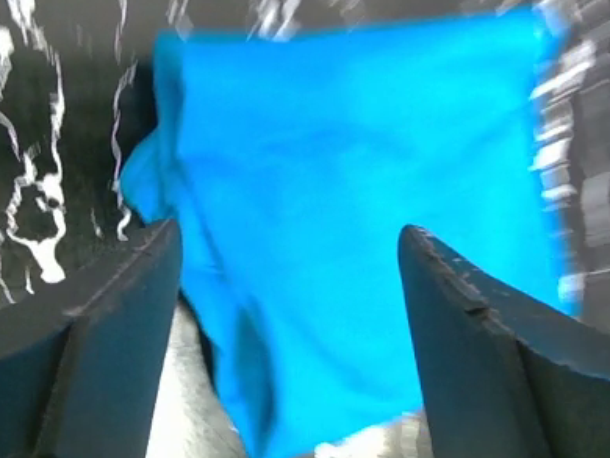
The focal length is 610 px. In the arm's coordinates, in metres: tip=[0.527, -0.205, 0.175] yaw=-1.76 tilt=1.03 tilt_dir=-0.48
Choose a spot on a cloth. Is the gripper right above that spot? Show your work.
Cloth: at (293, 153)
Where the gripper would land: (148, 226)
Gap right in the image ≈ 0.054 m
Gap up in the image ≈ 0.034 m
Image right, in the arm's axes = (cos(yaw), sin(yaw)) = (cos(-1.76), sin(-1.76)) = (-0.188, -0.982)
Image up, in the arm's axes = (-sin(yaw), cos(yaw)) = (0.982, -0.188)
Move = gap right × image right + gap up × image up = 0.054 × (-0.188, -0.982) + 0.034 × (0.982, -0.188) = (0.023, -0.059) m
Goal = tip + move = (0.527, -0.205) + (0.023, -0.059) = (0.550, -0.264) m
Distance to move = √(0.023² + (-0.059)²) = 0.063 m
Lined up (within 0.02 m)? 0.063 ≥ 0.02, so no
